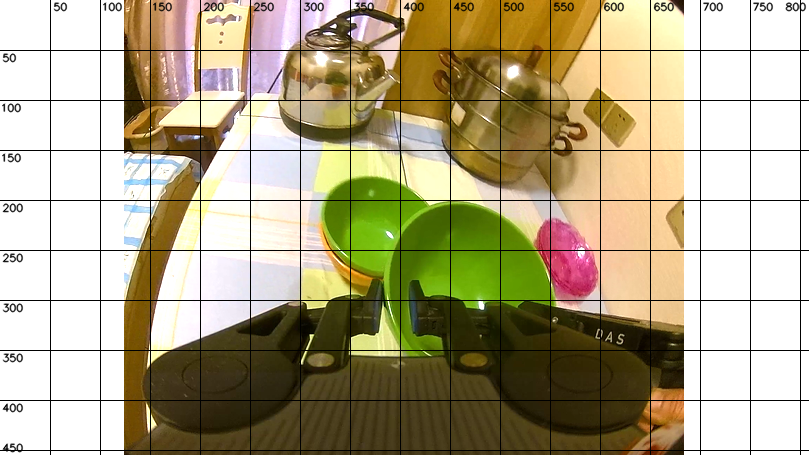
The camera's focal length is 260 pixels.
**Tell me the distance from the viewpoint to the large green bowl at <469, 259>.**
22.5 cm

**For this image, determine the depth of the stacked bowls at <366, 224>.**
37.4 cm

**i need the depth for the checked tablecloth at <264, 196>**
39.7 cm

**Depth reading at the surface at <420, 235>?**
20.1 cm

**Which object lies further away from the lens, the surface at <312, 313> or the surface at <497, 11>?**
the surface at <497, 11>

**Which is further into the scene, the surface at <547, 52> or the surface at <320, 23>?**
the surface at <320, 23>

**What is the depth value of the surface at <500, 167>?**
55.1 cm

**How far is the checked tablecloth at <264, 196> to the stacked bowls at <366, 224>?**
18.4 cm

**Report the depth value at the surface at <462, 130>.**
54.6 cm

